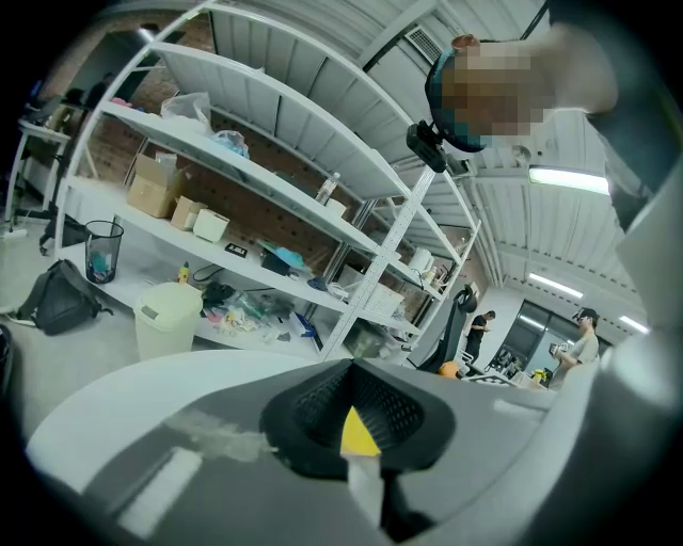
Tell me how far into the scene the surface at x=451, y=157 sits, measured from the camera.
1.5 m
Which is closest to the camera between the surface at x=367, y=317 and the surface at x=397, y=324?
The surface at x=367, y=317
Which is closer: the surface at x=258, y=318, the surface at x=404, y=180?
The surface at x=258, y=318
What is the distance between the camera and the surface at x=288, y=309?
1.3 m
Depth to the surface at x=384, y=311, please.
1.2 m
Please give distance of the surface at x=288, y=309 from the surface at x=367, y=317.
0.6 m
